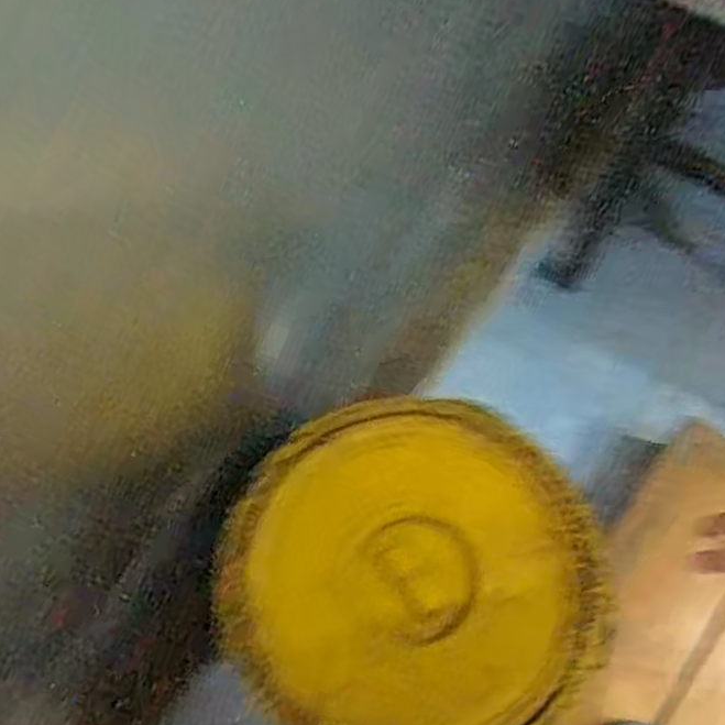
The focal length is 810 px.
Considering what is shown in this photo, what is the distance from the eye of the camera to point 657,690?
1.276 metres

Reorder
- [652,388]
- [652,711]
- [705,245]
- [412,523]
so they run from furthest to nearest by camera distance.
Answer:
[652,388] → [705,245] → [652,711] → [412,523]

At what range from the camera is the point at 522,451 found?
99.9 centimetres

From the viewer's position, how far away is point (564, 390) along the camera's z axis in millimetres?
1647

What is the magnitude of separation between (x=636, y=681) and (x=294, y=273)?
0.883 metres

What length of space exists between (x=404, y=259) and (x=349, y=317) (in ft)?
0.735

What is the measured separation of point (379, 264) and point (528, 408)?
53.1 centimetres

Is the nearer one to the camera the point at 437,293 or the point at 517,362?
the point at 437,293

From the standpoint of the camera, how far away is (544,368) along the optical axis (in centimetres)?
160.1

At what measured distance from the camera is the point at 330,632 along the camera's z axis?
0.906m

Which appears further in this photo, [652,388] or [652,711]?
[652,388]

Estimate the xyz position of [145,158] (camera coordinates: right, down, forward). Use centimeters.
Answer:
(-25.1, -23.6, 95.9)

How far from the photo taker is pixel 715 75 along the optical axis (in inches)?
41.67

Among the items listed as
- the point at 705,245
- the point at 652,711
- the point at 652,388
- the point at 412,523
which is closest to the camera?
the point at 412,523

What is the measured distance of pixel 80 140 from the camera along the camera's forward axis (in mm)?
887

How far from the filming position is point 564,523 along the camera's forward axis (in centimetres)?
96.6

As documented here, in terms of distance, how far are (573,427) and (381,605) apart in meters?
0.901

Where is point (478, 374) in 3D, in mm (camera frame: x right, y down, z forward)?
(231, 25, 1608)

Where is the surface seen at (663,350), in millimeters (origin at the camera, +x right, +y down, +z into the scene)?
(600, -24, 1598)

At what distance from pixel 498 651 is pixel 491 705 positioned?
0.197ft

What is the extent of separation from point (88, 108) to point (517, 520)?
2.168 ft

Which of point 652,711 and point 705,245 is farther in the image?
point 705,245

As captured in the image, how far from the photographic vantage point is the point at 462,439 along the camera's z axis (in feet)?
3.300
